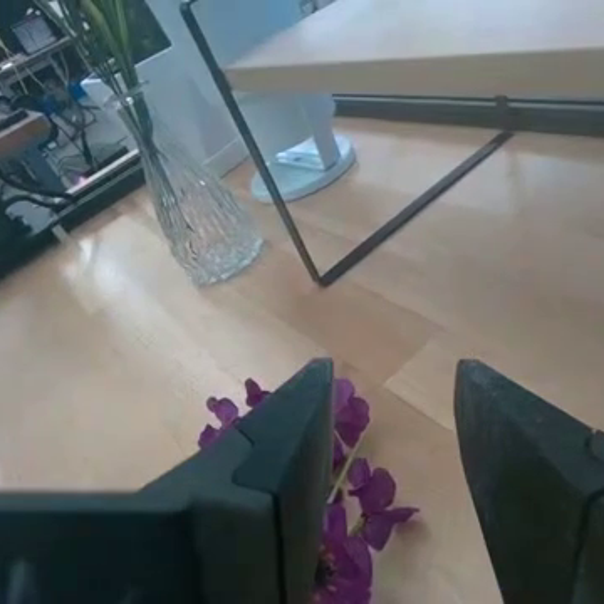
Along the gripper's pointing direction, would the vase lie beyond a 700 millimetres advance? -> No
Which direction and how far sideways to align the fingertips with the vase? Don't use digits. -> Left by one hundred fourteen millimetres
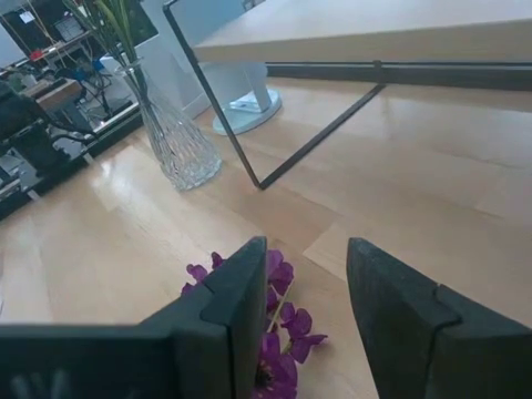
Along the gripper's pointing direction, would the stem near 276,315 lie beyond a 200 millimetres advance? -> No
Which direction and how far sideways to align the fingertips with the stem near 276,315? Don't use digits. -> Left by eight millimetres
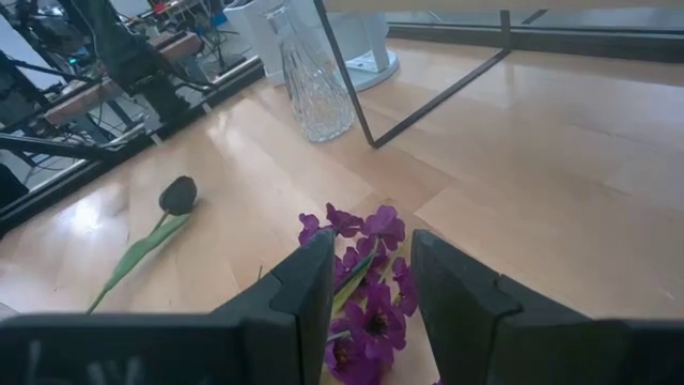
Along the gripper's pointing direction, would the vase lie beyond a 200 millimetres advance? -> Yes
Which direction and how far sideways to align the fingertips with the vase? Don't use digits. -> Left by thirty-five millimetres
